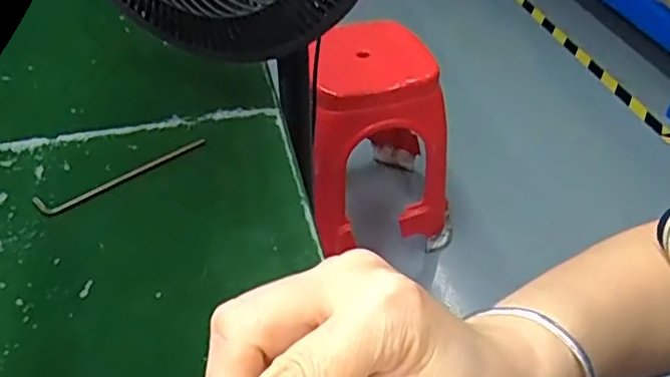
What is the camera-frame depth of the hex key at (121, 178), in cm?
53.8
